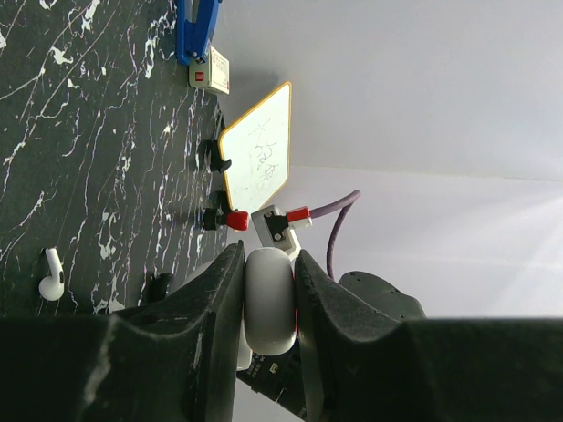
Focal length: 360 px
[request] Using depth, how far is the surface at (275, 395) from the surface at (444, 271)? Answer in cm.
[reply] 71
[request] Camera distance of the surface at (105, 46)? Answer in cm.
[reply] 28
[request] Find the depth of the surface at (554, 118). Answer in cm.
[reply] 75
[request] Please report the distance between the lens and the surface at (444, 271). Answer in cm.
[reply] 86
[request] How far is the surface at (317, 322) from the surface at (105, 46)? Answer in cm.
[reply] 30
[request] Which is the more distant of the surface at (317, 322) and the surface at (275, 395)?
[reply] surface at (275, 395)
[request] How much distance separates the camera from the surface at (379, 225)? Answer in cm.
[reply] 91
